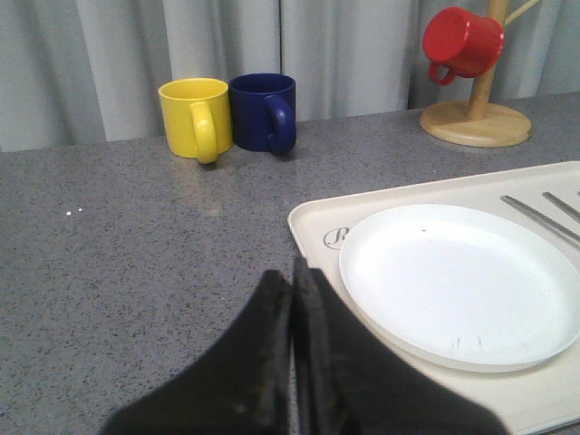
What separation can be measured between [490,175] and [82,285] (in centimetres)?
42.7

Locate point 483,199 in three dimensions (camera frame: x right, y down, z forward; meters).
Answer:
(0.204, 0.003, 0.474)

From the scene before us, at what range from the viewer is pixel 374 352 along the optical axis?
77 mm

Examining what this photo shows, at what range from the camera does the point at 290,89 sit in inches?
22.00

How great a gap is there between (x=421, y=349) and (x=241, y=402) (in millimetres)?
267

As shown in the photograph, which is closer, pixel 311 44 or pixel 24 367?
pixel 24 367

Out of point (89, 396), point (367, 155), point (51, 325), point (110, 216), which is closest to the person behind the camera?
point (89, 396)

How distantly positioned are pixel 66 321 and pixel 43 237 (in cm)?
12.7

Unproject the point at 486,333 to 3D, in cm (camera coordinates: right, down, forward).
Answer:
(14.1, 9.9, 32.3)

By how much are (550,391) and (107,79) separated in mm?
573

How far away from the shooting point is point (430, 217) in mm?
432

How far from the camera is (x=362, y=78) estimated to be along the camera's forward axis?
66.4 cm

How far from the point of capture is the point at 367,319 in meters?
0.329

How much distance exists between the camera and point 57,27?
580 mm

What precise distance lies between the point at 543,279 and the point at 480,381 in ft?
0.398

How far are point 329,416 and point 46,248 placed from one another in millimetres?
422

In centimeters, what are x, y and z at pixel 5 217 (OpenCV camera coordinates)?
(-29.7, 2.1, 46.8)

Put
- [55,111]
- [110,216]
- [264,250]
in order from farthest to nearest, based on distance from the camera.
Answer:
[55,111], [110,216], [264,250]

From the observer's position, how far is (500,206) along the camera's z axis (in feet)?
1.521

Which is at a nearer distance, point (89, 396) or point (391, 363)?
point (391, 363)

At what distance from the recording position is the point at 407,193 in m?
0.478

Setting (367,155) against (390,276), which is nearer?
(390,276)

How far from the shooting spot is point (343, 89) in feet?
2.224
